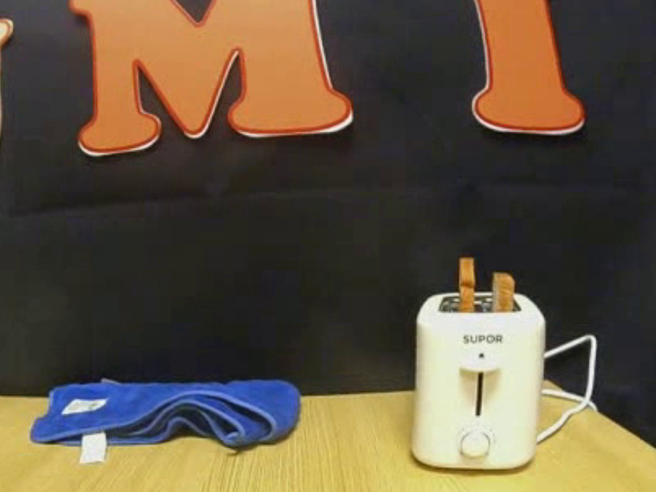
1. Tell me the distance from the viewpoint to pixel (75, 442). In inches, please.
19.7 inches
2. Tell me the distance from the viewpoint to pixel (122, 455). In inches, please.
18.7 inches
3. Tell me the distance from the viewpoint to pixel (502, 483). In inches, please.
15.2 inches
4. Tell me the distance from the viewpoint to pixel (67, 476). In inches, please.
16.2 inches
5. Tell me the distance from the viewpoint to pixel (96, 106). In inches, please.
25.9 inches
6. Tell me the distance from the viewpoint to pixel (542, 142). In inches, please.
23.3 inches
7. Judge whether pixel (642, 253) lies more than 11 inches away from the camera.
Yes
